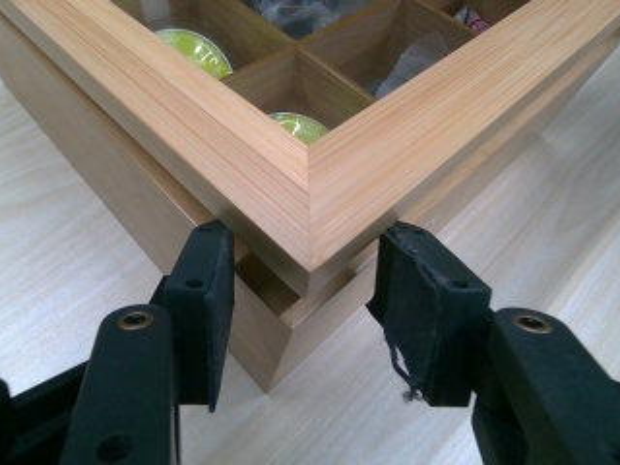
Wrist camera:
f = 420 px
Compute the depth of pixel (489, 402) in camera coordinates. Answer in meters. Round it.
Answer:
Around 0.07 m.
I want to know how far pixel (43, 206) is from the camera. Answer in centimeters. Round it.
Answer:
Around 19 cm.
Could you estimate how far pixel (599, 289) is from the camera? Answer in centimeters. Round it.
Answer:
Around 21 cm.
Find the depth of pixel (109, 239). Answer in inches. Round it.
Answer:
Around 7 in.
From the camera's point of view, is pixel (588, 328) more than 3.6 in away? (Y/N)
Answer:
Y.
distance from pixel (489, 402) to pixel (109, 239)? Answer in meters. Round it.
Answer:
Around 0.17 m.
